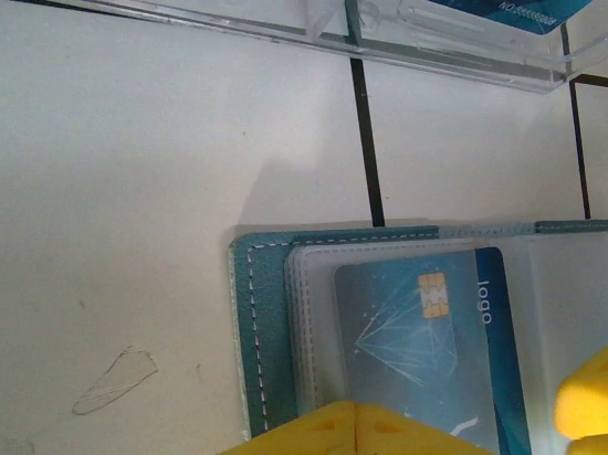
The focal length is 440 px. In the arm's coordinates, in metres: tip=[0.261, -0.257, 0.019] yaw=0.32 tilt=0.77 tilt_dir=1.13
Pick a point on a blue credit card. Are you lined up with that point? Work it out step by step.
Blue credit card: pixel (418, 353)
Going straight down, the gripper lands at: (323, 414)
Offset right in the picture ≈ 0.020 m
Offset up in the picture ≈ 0.013 m
Picture right, in the arm's axes = (cos(yaw), sin(yaw)) = (cos(0.32), sin(0.32)) = (0.949, 0.315)
Picture up, in the arm's axes = (-sin(yaw), cos(yaw)) = (-0.315, 0.949)
Move = offset right × picture right + offset up × picture up = 0.020 × (0.949, 0.315) + 0.013 × (-0.315, 0.949) = (0.015, 0.019) m
Target = tip + move = (0.261, -0.257) + (0.015, 0.019) = (0.276, -0.238) m
Length of the move = √(0.015² + 0.019²) = 0.024 m
Lined up (within 0.02 m)? 0.024 ≥ 0.02, so no
